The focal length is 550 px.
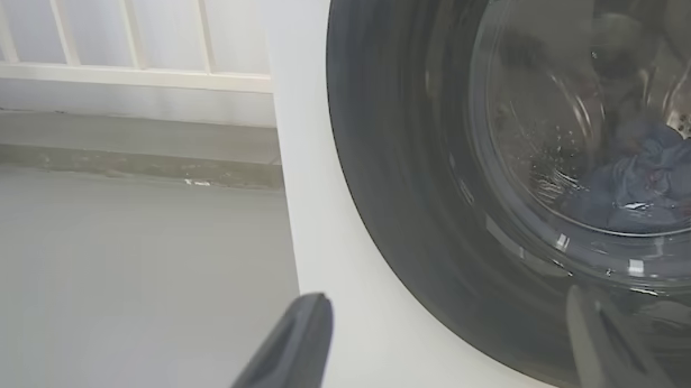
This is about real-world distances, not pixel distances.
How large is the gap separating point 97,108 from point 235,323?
2.846 ft

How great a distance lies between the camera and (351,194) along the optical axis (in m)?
0.42

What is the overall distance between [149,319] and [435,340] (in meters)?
0.63

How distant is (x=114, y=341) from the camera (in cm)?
93.3

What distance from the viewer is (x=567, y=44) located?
1.268 ft

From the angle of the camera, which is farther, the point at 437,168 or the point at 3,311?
the point at 3,311

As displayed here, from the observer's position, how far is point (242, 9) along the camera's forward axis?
1.28 meters

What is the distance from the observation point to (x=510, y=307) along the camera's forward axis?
1.380ft

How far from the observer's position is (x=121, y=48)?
1.40 meters

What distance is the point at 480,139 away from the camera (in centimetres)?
41.9

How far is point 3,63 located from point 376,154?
1408mm

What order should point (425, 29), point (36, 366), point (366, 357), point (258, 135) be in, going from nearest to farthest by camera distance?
point (425, 29) < point (366, 357) < point (36, 366) < point (258, 135)

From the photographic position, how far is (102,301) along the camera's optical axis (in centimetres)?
103.9

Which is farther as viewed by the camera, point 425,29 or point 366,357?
point 366,357

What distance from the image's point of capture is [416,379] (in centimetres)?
51.6

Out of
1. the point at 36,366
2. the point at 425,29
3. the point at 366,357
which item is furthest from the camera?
the point at 36,366

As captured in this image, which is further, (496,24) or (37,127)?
(37,127)

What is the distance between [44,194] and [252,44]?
0.65m

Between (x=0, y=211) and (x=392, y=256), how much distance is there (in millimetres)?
1297

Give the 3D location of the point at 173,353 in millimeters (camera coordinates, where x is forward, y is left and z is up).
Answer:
(887, 256, -247)

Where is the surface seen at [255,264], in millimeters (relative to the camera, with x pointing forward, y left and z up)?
(1111, 167, -139)

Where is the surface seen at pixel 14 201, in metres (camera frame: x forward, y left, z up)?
(1.480, 0.773, -0.024)

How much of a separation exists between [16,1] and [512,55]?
1.38 m
